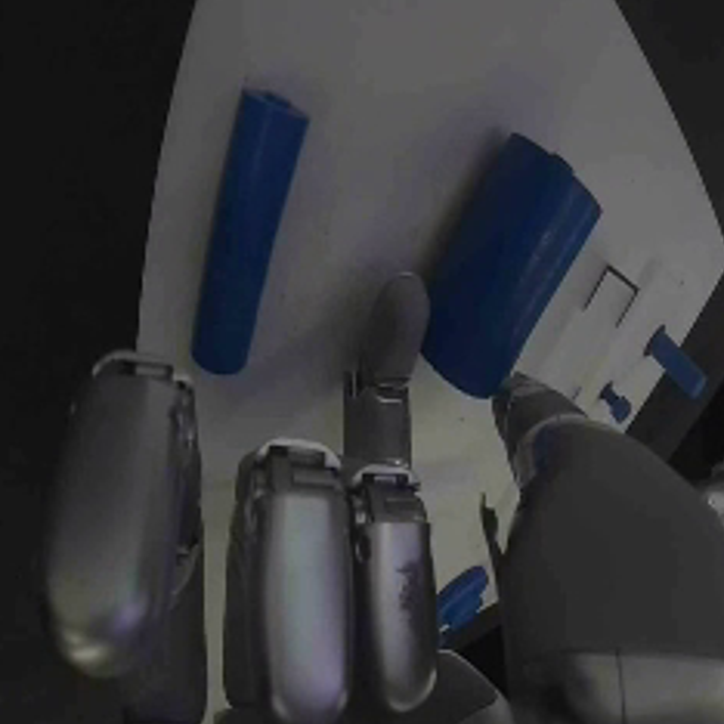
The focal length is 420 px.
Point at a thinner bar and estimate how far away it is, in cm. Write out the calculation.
Location: (252, 230)
Edges: (208, 372), (277, 96)
Size in pixels = √((277 − 208)² + (372 − 96)²) = 284 px
Actual size ≈ 4.9 cm
Distance from the camera = focal length × actual size ÷ size in pixels = 420 × 4.9 ÷ 284 = 7.2 cm
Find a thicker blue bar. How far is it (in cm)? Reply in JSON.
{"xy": [508, 261], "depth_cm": 10.7}
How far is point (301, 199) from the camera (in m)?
0.091
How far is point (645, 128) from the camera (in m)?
0.144
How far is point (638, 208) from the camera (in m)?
0.172
